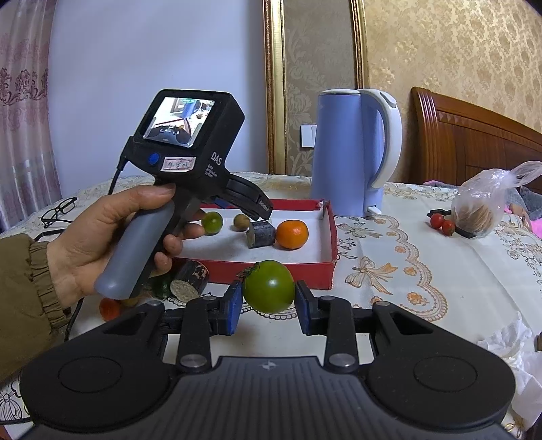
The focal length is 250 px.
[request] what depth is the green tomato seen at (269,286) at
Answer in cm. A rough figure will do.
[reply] 13 cm
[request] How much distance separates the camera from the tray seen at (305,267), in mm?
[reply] 254 mm
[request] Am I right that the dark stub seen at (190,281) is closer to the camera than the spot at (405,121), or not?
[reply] yep
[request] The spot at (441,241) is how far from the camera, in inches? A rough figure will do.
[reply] 13 in
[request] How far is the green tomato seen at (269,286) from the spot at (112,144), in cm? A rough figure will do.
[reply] 125 cm
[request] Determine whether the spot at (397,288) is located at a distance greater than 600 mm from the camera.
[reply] nope
